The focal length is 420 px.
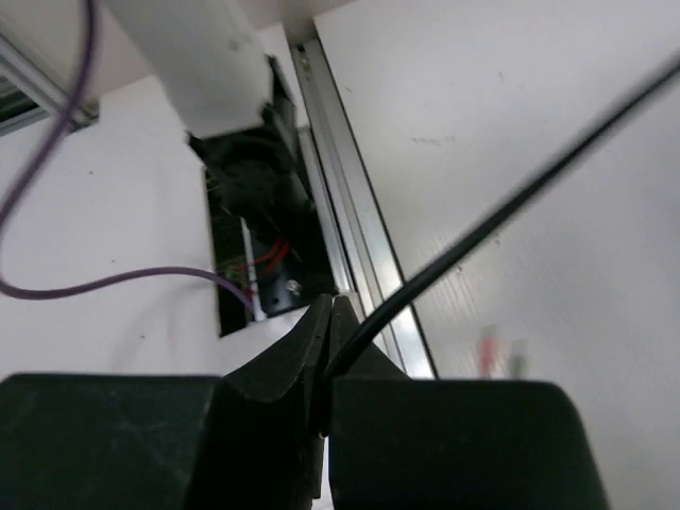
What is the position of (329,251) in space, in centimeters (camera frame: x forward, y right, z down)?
(37.7, -1.8, -0.1)

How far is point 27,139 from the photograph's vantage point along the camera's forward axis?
572 mm

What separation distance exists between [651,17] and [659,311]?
30.8 cm

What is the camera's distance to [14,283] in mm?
459

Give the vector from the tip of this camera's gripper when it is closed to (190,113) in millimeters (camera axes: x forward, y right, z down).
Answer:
(101, -90, -103)

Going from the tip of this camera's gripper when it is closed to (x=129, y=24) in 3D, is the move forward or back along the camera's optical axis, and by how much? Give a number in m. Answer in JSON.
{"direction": "forward", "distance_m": 0.054}

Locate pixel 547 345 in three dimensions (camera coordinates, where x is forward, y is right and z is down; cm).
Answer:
(30.1, 14.4, 6.8)

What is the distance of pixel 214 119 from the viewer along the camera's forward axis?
0.255 meters

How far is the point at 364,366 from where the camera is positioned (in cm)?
8.4

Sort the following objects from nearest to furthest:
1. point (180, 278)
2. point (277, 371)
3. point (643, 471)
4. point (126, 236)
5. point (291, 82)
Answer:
point (277, 371) < point (643, 471) < point (180, 278) < point (126, 236) < point (291, 82)

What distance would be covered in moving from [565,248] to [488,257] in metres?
0.060

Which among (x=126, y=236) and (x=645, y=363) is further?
(x=126, y=236)

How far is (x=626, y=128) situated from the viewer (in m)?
0.363

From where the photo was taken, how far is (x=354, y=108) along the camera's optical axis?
1.486ft

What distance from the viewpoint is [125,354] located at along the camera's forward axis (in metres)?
0.383

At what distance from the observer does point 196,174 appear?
461mm

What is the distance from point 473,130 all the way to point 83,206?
0.445 meters

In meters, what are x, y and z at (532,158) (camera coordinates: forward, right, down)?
(0.372, 0.164, -0.084)

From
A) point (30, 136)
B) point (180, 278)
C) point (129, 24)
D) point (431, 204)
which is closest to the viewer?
point (129, 24)

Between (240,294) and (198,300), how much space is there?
0.148ft

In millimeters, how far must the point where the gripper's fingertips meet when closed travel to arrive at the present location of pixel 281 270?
234

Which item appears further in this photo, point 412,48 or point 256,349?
point 412,48

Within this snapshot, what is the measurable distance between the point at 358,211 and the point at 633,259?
8.97 inches

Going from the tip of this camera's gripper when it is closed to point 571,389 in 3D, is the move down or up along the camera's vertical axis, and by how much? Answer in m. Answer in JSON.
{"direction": "down", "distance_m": 0.076}

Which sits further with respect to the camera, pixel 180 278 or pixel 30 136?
pixel 30 136

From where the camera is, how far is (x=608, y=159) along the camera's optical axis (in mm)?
353

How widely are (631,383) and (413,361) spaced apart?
5.78 inches
